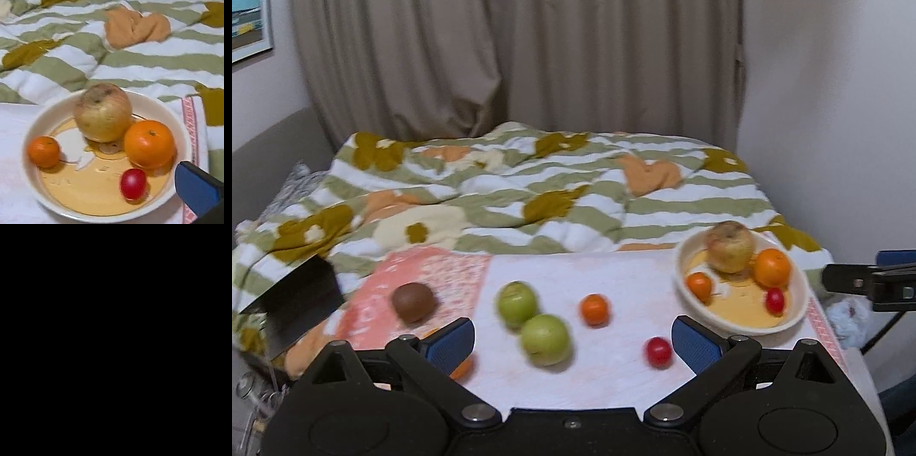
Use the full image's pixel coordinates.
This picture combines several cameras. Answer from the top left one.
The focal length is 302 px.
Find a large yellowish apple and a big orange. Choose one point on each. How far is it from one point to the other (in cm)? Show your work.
Large yellowish apple: at (103, 112), depth: about 33.7 cm
Big orange: at (150, 144), depth: about 31.5 cm
Gap across the image: about 5.9 cm
Depth gap = 33.7 - 31.5 = 2.2 cm
Distance = sqrt(gap across the image^2 + depth gap^2) = sqrt(5.9^2 + 2.2^2) = 6.3 cm
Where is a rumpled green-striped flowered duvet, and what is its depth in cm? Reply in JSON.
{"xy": [60, 48], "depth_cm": 82.9}
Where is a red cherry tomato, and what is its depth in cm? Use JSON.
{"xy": [133, 184], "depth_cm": 29.8}
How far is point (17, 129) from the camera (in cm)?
41.4
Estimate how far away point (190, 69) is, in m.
0.767
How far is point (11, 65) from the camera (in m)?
0.858
